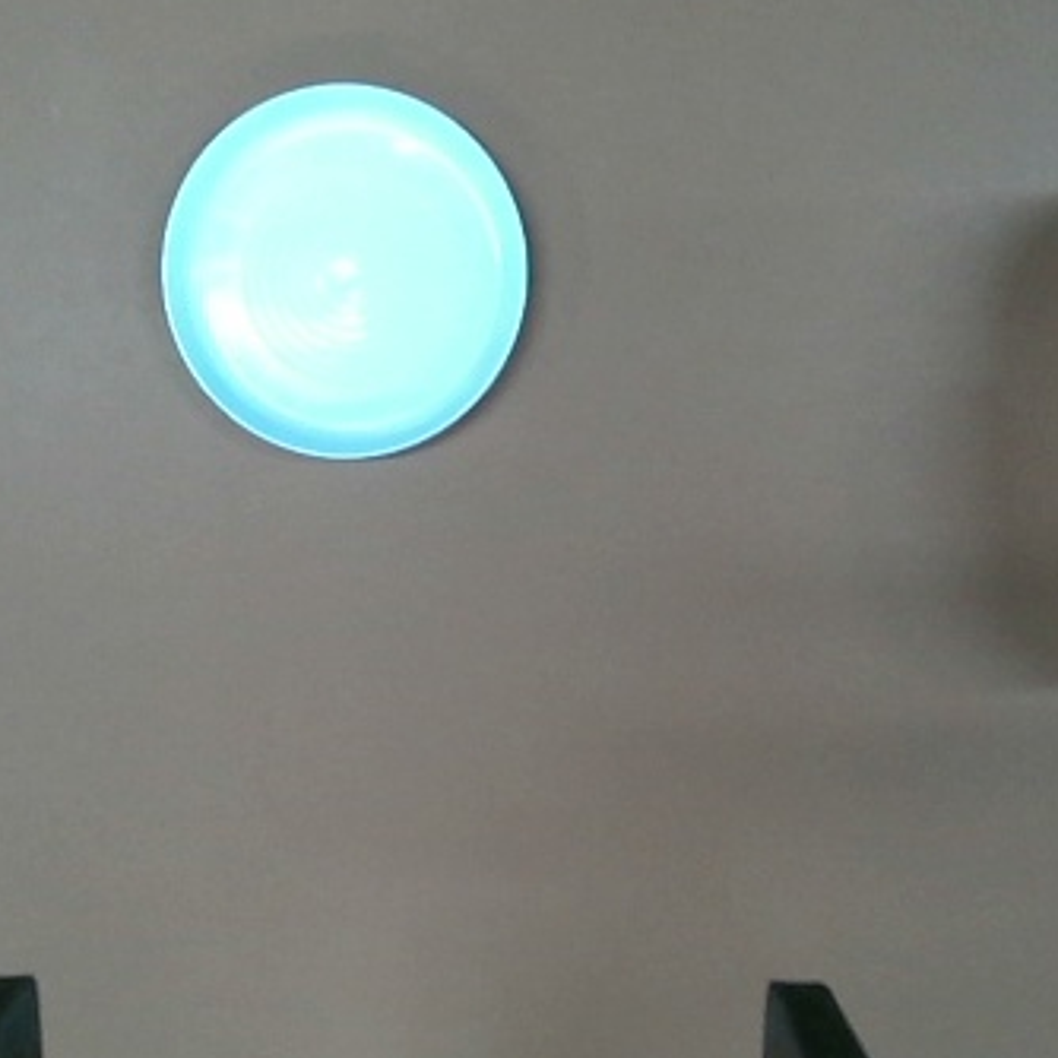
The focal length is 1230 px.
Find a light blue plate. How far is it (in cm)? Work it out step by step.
Location: (346, 232)
Opposite edges: (214, 140), (476, 402)
Size in pixels = sqrt((476 - 214)**2 + (402 - 140)**2) = 371 px
Real size ~ 18.6 cm
Depth = focal length * real size / size in pixels = 1230 * 18.6 / 371 = 61.7 cm
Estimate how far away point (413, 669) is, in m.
0.665
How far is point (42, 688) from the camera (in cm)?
67.0
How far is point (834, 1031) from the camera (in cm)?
13.7
